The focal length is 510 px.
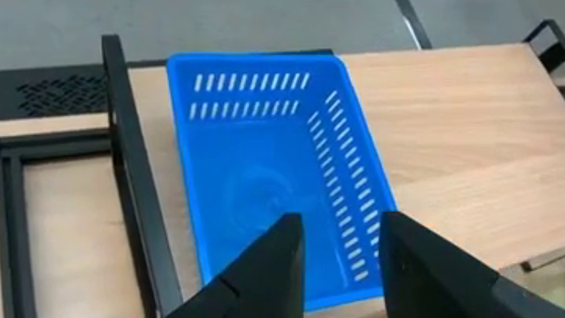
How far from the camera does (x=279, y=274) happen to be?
76 millimetres

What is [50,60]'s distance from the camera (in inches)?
57.48

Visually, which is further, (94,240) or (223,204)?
(94,240)

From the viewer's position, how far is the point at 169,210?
1.023 feet

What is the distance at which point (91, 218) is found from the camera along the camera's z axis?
432 millimetres

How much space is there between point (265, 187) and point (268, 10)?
160.1 cm

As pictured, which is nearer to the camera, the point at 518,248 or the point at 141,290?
the point at 518,248

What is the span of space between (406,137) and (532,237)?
123 millimetres

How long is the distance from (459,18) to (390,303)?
2300 millimetres

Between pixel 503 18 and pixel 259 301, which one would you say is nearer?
pixel 259 301

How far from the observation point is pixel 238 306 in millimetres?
66

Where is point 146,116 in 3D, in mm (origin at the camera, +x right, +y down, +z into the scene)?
(-89, -28, 335)

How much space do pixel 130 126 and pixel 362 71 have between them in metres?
0.198

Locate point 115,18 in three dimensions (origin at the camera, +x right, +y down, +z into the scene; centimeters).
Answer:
(-52.8, -44.5, 159.8)

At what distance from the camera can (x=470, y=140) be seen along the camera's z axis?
0.409m

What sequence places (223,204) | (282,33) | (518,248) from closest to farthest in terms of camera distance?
(223,204) < (518,248) < (282,33)

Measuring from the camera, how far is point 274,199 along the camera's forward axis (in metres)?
0.319

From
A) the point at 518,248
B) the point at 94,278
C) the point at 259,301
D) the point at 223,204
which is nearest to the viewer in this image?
the point at 259,301

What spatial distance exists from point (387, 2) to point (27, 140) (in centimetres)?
186.6

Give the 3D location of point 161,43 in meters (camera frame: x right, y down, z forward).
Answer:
(-0.381, -0.367, 1.606)

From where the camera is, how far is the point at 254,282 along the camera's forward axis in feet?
0.239

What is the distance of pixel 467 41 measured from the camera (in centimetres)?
211.3

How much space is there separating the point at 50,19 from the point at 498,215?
4.931 feet
